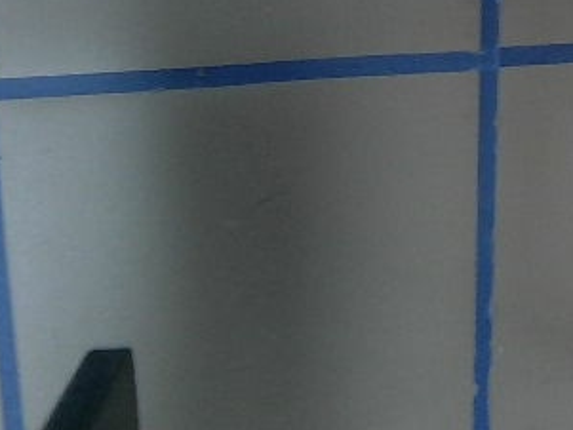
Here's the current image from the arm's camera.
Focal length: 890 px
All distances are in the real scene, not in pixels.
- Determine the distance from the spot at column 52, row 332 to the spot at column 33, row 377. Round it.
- approx 1 in
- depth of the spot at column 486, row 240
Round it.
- 17 in or so.
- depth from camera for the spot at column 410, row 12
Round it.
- Its depth is about 16 in.
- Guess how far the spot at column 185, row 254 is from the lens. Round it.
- Roughly 17 in.
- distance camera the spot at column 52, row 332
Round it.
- It's about 17 in away.
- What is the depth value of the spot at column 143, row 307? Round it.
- Roughly 17 in from the viewpoint.
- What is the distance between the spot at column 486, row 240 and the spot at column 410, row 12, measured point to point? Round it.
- About 5 in.
